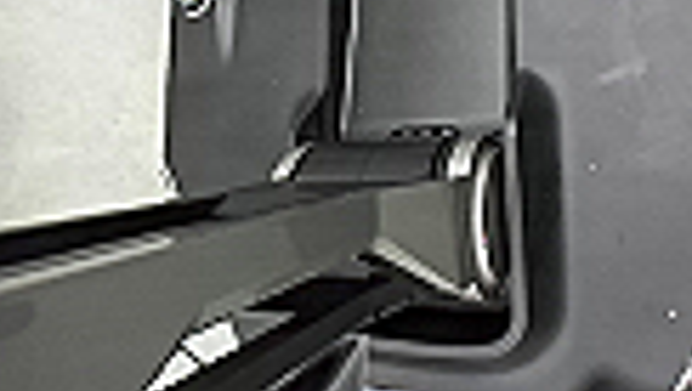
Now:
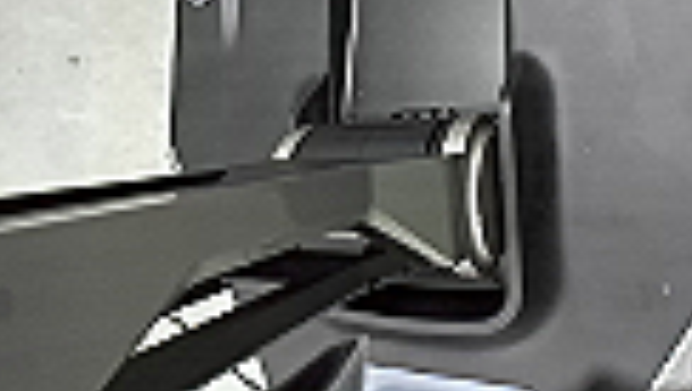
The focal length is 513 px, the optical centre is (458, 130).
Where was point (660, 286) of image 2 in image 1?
[666, 309]
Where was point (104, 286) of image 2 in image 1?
[107, 339]
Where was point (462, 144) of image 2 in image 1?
[467, 165]
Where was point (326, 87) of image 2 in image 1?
[325, 104]
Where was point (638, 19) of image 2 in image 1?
[642, 39]
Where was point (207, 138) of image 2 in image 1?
[203, 157]
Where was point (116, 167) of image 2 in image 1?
[108, 186]
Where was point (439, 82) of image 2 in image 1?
[441, 98]
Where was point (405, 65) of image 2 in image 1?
[405, 81]
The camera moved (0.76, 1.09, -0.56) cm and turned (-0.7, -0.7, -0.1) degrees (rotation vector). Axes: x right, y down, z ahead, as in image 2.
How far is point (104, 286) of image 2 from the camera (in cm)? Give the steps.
Same point in image 1: (107, 339)
Lens distortion: small
Without the rotation = (107, 339) rotated by (0.7, 0.7, 0.1) degrees = (117, 329)
Parallax in y = 329 - 286 = 43 px
Pixels from centre = 329 - 130 = 199 px
Depth = (focal length * move down - pixels from centre * move ahead) / parallax = (513 * 1.09 - 199 * (-0.56)) / 43 = (559.17 - (-111.44)) / 43 = 670.61 / 43 = 15.6 cm
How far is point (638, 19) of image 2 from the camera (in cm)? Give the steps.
Same point in image 1: (642, 39)
Lens distortion: small
Without the rotation = (642, 39) rotated by (0.7, 0.7, 0.1) degrees = (650, 32)
Parallax in y = 32 - 19 = 13 px
Pixels from centre = 32 - 130 = -98 px
Depth = (focal length * move down - pixels from centre * move ahead) / parallax = (513 * 1.09 - (-98) * (-0.56)) / 13 = (559.17 - 54.88) / 13 = 504.29 / 13 = 38.8 cm
